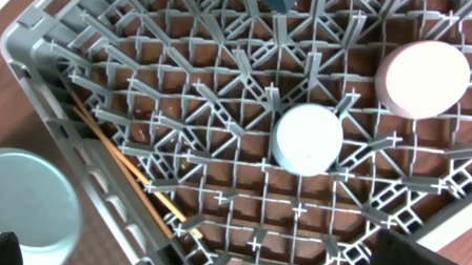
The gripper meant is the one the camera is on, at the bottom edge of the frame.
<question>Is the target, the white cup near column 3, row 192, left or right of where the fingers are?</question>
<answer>Left, judging by the image.</answer>
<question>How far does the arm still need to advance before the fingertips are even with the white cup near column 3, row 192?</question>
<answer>0.130 m.</answer>
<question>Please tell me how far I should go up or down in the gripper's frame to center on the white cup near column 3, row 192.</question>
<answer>Move 0.067 m down.</answer>
